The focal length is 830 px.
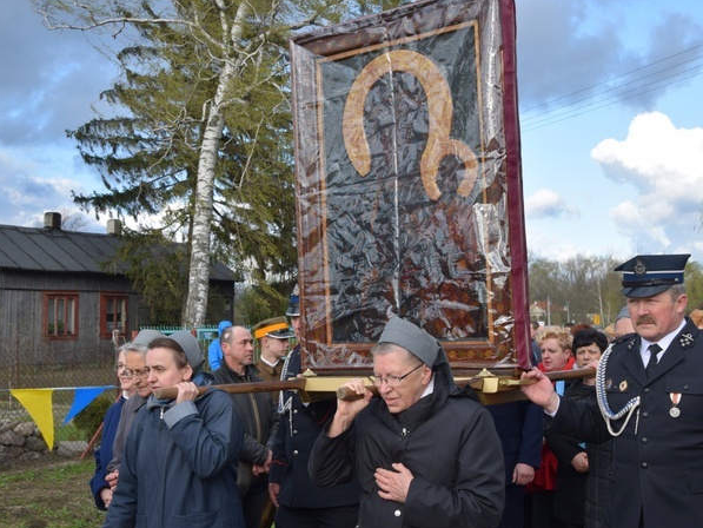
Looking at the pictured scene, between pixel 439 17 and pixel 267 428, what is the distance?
119 inches

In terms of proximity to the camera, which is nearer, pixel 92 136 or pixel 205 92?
pixel 205 92

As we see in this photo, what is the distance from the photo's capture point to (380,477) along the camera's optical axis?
3269 mm

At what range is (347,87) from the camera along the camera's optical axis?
13.3 feet

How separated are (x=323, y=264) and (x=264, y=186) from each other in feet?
59.0

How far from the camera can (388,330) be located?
337cm

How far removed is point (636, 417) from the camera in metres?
3.63

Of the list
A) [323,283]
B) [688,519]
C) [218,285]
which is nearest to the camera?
[688,519]

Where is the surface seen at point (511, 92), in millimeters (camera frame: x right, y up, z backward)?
(691, 739, -3558)

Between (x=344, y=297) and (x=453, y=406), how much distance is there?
0.92m

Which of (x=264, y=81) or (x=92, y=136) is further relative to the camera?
(x=92, y=136)

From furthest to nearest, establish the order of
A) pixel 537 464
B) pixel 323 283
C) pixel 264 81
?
pixel 264 81 → pixel 537 464 → pixel 323 283

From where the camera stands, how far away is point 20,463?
38.3 feet

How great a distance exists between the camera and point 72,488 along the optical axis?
9919 mm

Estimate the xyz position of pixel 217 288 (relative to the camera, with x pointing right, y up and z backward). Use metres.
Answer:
(-5.39, -0.97, -33.50)

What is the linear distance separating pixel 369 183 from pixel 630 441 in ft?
5.45

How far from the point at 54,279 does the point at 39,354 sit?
13.4 meters

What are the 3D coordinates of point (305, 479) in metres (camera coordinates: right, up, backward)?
(-0.26, -1.24, -4.82)

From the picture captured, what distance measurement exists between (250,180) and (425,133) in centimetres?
1826

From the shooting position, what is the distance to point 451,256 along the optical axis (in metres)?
3.72

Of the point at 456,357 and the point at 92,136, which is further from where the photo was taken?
the point at 92,136

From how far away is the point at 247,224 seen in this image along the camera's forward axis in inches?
896

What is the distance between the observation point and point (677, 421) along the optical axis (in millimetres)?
3470
